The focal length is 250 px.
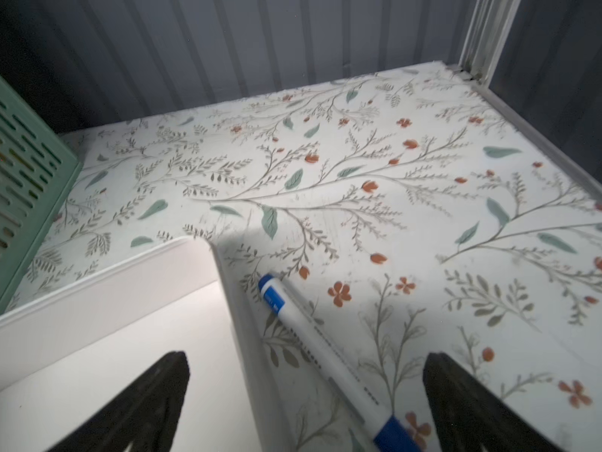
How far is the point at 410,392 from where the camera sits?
14.0 cm

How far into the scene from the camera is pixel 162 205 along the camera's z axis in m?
0.269

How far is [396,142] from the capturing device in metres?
0.272

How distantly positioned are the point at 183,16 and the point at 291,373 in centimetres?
44.3

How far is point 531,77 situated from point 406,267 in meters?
0.298

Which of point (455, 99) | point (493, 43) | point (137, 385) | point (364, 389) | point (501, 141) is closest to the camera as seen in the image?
point (137, 385)

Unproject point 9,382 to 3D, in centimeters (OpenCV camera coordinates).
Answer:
(-19.1, 9.5, 17.3)

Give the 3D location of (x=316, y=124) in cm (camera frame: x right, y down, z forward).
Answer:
(2.1, -12.0, 31.9)

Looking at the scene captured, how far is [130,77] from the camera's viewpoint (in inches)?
16.01

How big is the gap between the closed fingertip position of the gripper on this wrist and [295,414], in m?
0.067

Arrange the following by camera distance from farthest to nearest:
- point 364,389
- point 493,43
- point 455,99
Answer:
1. point 493,43
2. point 455,99
3. point 364,389

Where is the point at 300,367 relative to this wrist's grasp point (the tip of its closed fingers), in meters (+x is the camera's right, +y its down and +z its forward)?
(-0.003, 0.031, 0.060)

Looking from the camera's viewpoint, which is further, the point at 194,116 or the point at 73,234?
the point at 194,116

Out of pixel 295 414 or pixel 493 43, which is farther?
pixel 493 43

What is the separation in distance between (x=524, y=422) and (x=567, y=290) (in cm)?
15.1

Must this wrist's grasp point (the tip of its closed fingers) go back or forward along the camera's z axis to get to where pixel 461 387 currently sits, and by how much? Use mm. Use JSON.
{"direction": "back", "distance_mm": 22}

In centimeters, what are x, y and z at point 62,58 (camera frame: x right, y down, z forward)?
(-35.6, -23.4, 38.4)

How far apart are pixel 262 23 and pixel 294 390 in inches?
16.83

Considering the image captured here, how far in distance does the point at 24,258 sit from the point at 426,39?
563mm

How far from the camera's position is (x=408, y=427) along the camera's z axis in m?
0.131

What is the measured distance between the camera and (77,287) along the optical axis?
0.512ft

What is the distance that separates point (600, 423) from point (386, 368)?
3.92 inches

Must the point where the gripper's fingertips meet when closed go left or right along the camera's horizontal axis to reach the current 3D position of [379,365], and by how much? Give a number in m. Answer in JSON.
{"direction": "right", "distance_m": 0.043}

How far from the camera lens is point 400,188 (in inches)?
9.11

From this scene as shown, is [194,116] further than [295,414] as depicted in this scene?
Yes

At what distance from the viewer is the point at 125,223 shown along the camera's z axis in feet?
0.852

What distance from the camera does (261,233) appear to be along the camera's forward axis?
225mm
